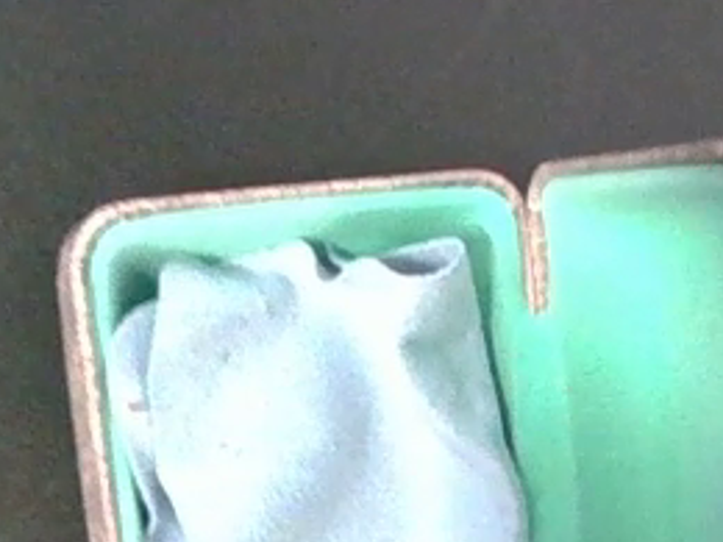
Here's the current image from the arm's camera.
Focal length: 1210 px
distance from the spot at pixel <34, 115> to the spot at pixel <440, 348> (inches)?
approximately 2.5 in
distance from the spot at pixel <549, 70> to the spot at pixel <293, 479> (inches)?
approximately 3.2 in
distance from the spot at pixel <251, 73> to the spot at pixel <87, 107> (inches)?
approximately 1.0 in
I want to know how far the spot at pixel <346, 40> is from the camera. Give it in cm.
approximately 18.3 cm
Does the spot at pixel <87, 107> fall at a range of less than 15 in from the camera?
yes
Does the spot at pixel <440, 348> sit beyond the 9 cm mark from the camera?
yes
